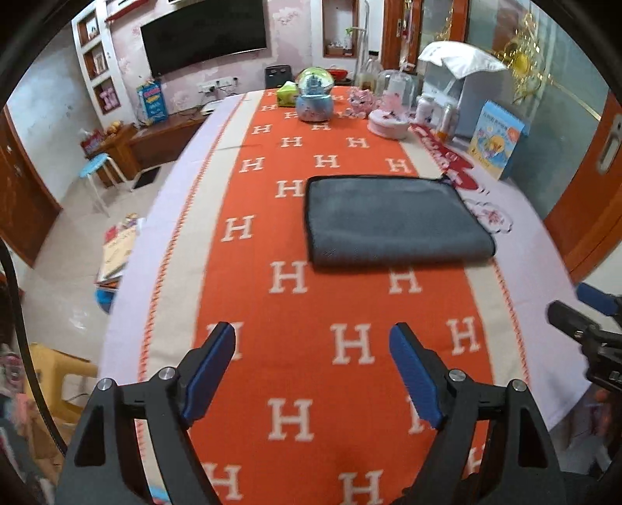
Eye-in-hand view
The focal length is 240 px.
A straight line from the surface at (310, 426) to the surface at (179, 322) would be 20.5 centimeters long.
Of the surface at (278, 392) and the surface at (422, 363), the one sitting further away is the surface at (278, 392).
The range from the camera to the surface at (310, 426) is 20.7 centimeters.
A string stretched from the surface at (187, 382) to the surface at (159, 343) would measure 24.9 centimeters.
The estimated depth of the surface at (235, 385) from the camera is 23.1 centimeters.
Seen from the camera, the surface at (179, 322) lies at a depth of 27.2 centimeters.
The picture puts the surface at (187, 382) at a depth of 6.8 centimeters.
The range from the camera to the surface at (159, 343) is 25.4 centimeters.
